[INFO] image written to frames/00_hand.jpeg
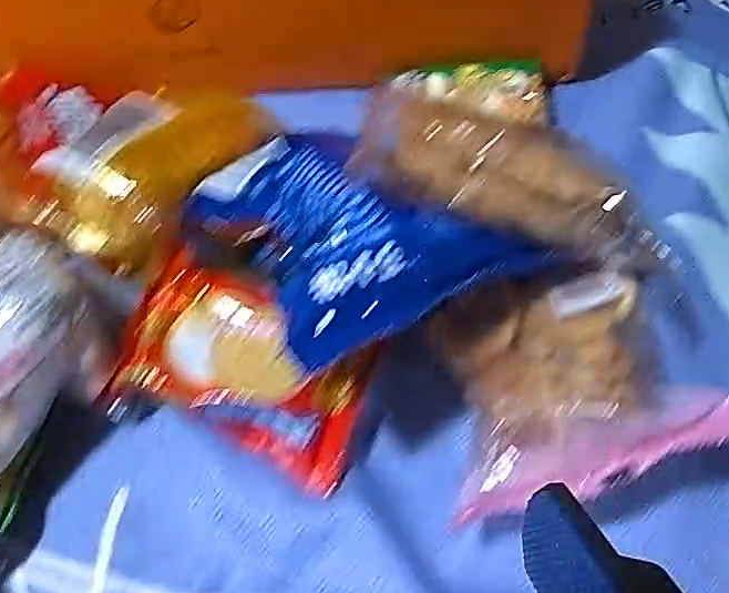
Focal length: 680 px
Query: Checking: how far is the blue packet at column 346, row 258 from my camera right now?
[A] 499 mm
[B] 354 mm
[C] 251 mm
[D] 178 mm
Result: D
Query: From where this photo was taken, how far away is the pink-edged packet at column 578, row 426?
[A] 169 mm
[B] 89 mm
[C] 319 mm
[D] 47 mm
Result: A
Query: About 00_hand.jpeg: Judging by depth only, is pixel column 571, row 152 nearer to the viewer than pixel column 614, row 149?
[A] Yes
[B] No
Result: A
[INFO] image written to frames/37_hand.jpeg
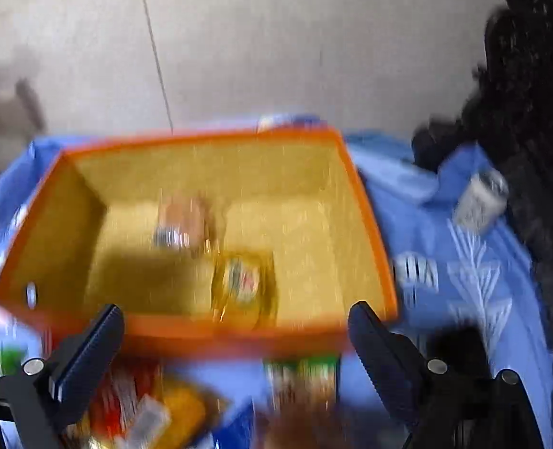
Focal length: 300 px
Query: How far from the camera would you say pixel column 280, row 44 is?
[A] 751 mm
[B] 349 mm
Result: B
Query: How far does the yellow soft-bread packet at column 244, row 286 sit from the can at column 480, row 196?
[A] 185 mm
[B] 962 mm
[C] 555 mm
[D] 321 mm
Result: D
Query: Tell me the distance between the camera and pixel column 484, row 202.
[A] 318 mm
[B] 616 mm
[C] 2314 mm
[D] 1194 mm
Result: A
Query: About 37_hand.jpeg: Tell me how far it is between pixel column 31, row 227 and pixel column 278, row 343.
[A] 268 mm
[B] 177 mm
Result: A
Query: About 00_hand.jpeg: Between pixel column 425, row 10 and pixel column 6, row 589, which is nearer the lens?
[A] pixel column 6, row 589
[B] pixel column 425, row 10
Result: A
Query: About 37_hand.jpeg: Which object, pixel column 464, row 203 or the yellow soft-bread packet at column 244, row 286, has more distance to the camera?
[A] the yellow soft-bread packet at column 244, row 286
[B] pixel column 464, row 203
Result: B
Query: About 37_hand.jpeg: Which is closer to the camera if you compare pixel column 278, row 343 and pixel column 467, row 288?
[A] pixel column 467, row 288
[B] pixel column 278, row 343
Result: B
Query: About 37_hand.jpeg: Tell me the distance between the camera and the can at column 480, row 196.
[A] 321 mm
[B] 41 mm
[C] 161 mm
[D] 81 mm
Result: A
